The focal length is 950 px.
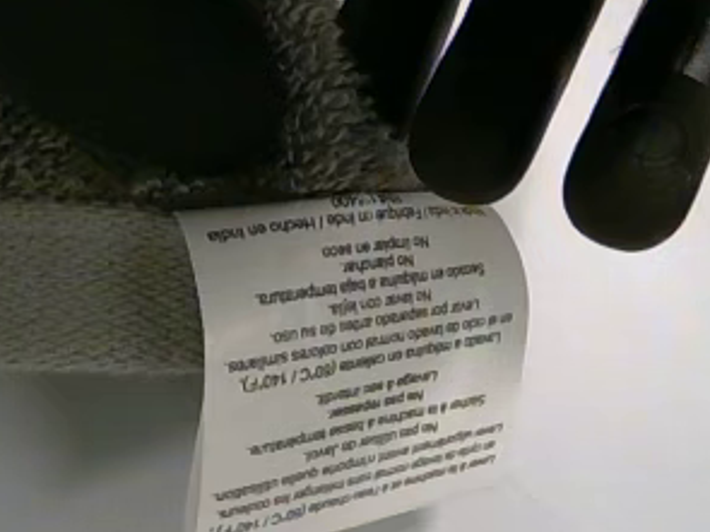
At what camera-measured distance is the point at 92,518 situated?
0.389 ft

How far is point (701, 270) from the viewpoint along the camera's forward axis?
247mm

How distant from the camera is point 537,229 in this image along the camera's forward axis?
213 mm

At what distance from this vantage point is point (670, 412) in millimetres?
204

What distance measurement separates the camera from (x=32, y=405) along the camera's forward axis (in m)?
0.122

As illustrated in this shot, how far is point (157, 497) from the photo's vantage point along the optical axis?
0.410 feet

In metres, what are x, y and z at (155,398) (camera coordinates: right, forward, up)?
(-0.028, 0.132, -0.018)

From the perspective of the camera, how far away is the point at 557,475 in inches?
6.79

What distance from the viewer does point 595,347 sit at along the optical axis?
0.201m

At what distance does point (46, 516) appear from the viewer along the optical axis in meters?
0.116
